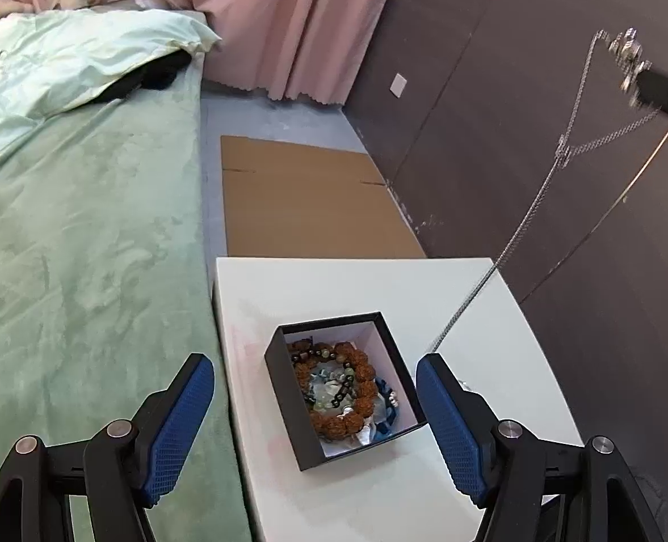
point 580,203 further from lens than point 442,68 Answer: No.
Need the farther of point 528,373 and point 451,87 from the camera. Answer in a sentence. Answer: Of point 528,373 and point 451,87, the one farther from the camera is point 451,87.
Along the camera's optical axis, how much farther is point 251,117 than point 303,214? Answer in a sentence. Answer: The difference in camera distance, point 251,117 minus point 303,214, is 302 mm.
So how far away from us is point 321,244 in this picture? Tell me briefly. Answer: Judging by eye, point 321,244 is 1074 mm from the camera.
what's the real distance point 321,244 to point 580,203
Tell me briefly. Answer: Point 321,244 and point 580,203 sit about 750 mm from each other.
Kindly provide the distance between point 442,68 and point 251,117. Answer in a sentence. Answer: In the real scene, point 442,68 and point 251,117 are separated by 856 mm, point to point.
